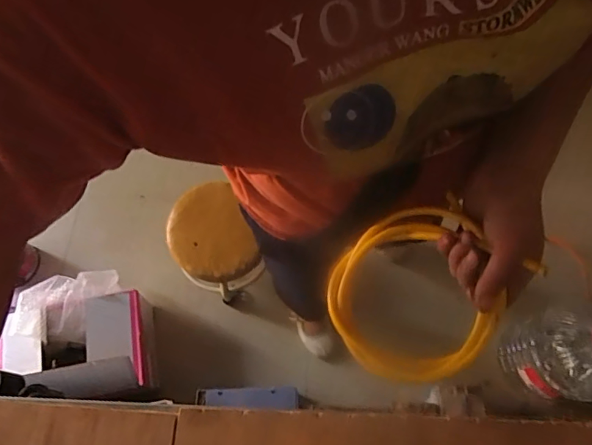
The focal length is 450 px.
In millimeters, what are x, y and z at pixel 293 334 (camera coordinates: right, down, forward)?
(-8, 339, 1372)

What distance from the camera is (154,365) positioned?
1.28 m

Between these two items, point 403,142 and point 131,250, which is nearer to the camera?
point 403,142

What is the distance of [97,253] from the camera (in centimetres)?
131.5

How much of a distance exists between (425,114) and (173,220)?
1.08 metres

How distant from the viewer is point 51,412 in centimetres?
53.0

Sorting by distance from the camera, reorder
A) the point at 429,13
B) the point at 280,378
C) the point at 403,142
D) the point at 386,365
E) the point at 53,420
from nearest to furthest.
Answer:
the point at 429,13
the point at 403,142
the point at 386,365
the point at 53,420
the point at 280,378

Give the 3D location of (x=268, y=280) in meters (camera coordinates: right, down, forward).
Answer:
(-0.087, 0.184, 1.440)

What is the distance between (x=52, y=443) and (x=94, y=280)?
0.78 metres

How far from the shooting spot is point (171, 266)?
142.4cm

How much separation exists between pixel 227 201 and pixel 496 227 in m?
0.97

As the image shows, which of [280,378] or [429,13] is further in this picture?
[280,378]

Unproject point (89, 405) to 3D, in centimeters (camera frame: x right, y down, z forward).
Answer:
(-24.6, 21.8, 53.8)

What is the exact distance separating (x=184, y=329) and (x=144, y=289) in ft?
0.57

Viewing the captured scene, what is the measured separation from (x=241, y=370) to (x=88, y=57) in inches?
47.24

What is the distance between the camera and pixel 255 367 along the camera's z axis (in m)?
1.32

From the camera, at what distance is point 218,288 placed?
1395 mm

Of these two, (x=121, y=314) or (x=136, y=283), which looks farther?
(x=136, y=283)

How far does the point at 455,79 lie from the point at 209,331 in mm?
1197

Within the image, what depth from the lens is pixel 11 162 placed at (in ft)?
0.84

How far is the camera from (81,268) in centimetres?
127.9

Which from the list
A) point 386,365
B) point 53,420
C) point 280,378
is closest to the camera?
point 386,365

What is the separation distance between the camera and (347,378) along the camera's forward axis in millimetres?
1263
